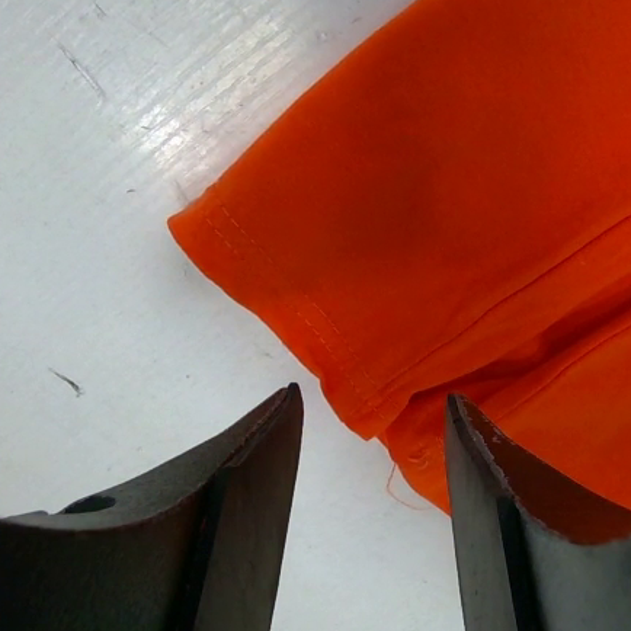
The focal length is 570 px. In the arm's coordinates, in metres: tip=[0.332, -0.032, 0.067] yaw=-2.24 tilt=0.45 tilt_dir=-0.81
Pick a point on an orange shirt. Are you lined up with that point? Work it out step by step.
Orange shirt: at (586, 202)
Where the gripper would land: (369, 339)
Offset right in the image ≈ 0.068 m
Offset up in the image ≈ 0.043 m
Image right, in the arm's axes = (cos(yaw), sin(yaw)) = (cos(-2.24), sin(-2.24)) = (-0.620, -0.784)
Image up, in the arm's axes = (-sin(yaw), cos(yaw)) = (0.784, -0.620)
Move = offset right × image right + offset up × image up = 0.068 × (-0.620, -0.784) + 0.043 × (0.784, -0.620) = (-0.008, -0.080) m
Goal = tip + move = (0.332, -0.032) + (-0.008, -0.080) = (0.324, -0.112) m
Length of the move = √((-0.008)² + (-0.080)²) = 0.080 m
Lined up (within 0.02 m)? 0.080 ≥ 0.02, so no
